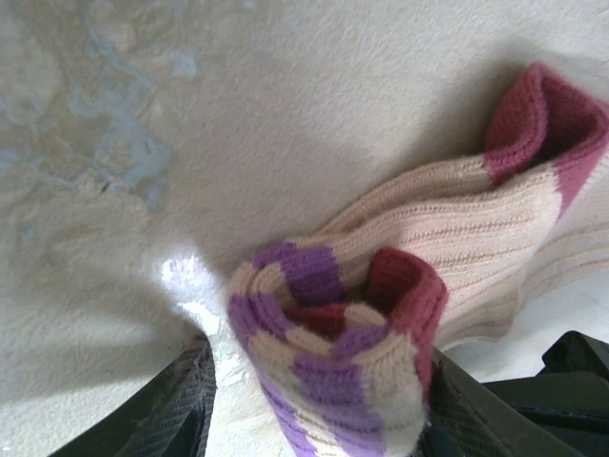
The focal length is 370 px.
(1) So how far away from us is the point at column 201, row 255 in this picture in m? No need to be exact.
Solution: Around 0.08m
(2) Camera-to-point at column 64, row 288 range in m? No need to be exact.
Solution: Around 0.07m
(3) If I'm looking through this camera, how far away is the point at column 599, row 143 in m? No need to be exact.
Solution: Around 0.09m
